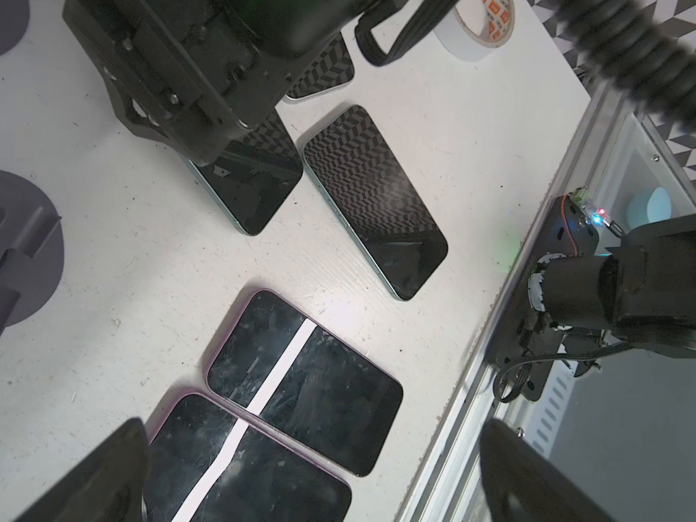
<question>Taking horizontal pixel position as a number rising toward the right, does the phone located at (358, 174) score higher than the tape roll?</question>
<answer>no</answer>
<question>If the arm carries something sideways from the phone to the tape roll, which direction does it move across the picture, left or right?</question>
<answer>right</answer>
